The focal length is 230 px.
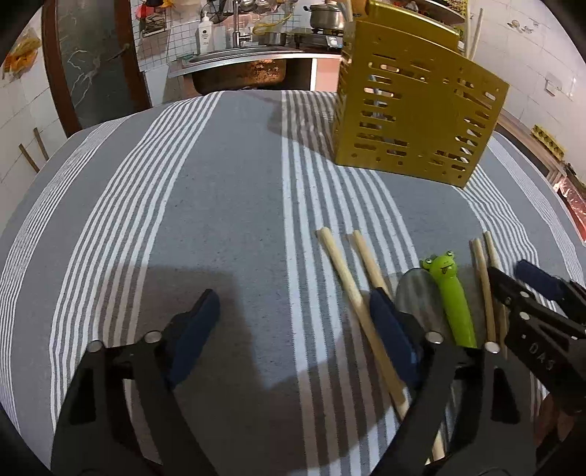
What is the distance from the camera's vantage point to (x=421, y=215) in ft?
0.521

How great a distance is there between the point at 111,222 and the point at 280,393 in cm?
17.6

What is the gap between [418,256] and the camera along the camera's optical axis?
13.5 cm

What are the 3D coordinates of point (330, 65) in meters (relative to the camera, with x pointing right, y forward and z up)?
(0.185, 0.866, 0.813)

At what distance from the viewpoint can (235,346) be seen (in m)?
0.101

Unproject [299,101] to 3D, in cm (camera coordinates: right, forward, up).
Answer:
(0.9, 27.4, 18.1)

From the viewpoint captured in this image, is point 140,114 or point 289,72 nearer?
point 140,114

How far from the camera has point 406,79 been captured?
12.5 centimetres

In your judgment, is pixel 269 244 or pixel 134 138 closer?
pixel 269 244

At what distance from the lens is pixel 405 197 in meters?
0.171

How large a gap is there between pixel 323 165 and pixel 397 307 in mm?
134

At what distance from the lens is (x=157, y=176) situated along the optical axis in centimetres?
17.6

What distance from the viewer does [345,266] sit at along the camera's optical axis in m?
0.129

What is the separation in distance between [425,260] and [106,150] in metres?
0.372

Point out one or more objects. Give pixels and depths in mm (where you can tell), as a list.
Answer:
- green frog-handled utensil (454, 304): 104 mm
- yellow slotted utensil holder (414, 117): 149 mm
- metal spoon (421, 300): 105 mm
- dark door (92, 66)
- sink (238, 70): 761 mm

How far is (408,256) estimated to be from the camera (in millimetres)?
135

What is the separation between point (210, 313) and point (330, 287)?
6.6cm

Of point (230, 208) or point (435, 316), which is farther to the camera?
point (230, 208)
